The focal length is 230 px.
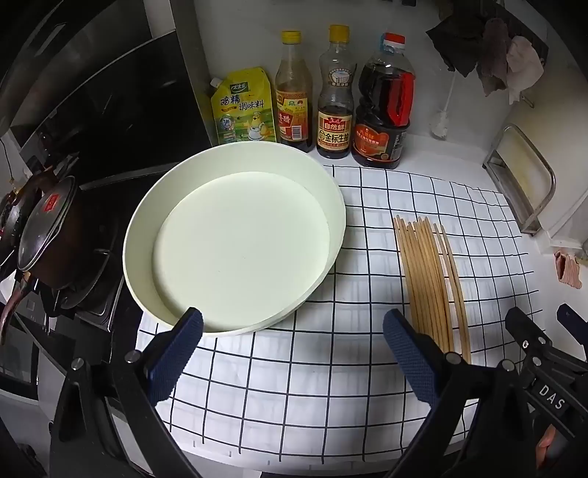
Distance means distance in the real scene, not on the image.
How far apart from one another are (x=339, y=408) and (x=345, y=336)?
0.089 m

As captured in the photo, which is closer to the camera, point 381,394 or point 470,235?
point 381,394

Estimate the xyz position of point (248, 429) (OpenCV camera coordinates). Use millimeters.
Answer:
(-50, 207, 190)

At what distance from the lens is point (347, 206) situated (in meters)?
0.348

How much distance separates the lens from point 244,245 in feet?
0.960

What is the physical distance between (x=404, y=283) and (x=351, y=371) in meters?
0.135

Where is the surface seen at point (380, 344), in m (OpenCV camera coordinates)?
(0.105, 0.118, 0.240)

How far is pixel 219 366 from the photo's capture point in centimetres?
23.3

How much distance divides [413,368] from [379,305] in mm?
206

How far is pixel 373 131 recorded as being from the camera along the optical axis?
0.326m

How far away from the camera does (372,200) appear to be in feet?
1.153

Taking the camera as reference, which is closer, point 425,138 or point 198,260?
point 198,260

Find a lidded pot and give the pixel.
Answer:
(45,227)

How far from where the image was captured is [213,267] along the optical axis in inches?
10.93

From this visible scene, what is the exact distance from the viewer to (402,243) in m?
0.307

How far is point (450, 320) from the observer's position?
0.236 meters

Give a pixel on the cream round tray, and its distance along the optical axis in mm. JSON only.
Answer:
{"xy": [235, 239], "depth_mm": 299}

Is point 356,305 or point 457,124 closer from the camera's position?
point 356,305

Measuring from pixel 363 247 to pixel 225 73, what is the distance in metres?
0.413
